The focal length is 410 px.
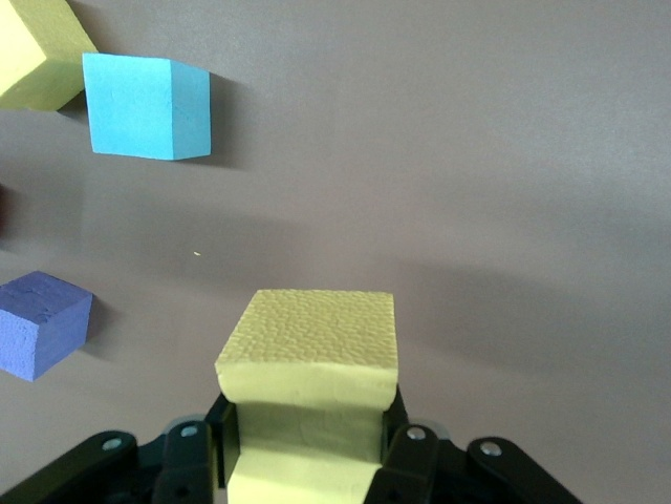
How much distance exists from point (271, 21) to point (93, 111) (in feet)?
0.443

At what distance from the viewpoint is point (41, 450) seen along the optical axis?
1.465 feet

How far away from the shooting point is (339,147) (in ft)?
1.006

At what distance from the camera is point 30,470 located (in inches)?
18.05

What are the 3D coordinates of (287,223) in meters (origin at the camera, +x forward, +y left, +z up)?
(0.330, 0.041, 0.027)

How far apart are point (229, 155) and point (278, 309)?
20.1cm

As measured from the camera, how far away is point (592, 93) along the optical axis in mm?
274

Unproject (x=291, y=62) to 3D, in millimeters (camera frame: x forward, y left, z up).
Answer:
(293, 34, 140)

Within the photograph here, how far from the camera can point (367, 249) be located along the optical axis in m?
0.328

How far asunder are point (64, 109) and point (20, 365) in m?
0.213

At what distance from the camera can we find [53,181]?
34.6 cm

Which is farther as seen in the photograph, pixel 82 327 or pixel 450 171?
pixel 82 327

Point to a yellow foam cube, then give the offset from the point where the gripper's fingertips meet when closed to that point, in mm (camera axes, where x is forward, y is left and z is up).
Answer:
[309, 357], offset (-36, -1, 30)

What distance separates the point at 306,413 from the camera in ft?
0.435

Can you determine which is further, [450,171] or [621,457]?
[621,457]

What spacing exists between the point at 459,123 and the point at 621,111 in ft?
0.352

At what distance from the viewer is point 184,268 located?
1.163 feet

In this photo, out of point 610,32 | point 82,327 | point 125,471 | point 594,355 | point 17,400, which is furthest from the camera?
point 17,400
